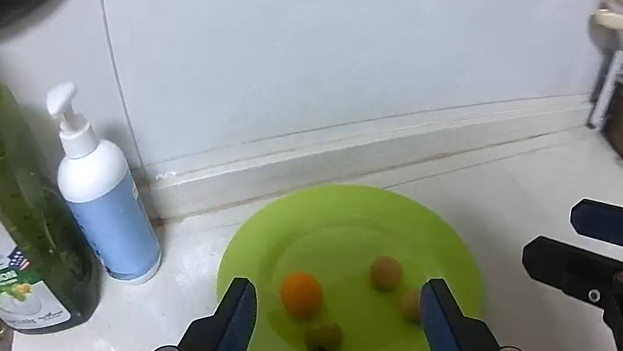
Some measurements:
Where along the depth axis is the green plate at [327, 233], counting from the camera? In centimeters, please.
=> Depth: 34.9 centimeters.
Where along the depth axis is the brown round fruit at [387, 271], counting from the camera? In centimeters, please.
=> Depth: 29.2 centimeters.
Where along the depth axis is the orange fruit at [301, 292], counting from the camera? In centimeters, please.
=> Depth: 26.9 centimeters.
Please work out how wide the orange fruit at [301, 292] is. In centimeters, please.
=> Just about 3.2 centimeters.
